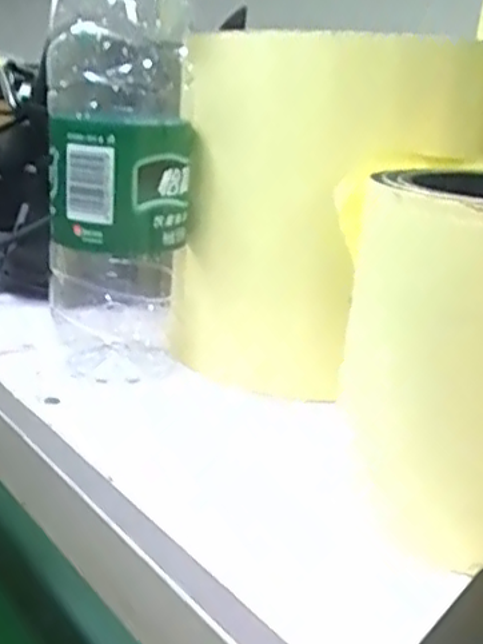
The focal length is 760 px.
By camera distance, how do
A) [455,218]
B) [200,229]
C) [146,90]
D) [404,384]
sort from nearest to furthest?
[455,218], [404,384], [146,90], [200,229]

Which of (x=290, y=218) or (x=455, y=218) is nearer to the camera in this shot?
(x=455, y=218)

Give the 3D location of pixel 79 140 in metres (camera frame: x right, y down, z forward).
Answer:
(-0.068, -0.075, 0.319)

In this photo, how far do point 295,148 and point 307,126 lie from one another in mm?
10

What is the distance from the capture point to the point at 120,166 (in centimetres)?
32.5

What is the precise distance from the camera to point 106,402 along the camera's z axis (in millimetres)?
349

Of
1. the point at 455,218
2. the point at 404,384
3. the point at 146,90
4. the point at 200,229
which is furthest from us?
the point at 200,229

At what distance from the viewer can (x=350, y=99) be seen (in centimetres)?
32.0

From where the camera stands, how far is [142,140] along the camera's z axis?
1.074 ft

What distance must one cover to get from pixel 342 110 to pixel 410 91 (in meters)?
0.027

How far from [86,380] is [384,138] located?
0.170 metres

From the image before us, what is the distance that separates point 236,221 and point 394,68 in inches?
3.62

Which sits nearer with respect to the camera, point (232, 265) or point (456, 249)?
point (456, 249)

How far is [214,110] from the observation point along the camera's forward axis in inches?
13.43

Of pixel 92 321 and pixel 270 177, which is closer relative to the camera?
pixel 270 177

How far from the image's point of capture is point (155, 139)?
1.089 ft

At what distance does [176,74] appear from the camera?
35.8 cm

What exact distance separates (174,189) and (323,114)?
6.9cm

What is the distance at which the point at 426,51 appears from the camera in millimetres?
308

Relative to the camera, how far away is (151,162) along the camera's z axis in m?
0.326

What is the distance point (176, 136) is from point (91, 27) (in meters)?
0.056

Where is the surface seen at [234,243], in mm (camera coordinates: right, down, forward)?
(-4, -36, 362)

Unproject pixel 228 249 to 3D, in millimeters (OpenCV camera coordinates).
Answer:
(-7, -34, 364)
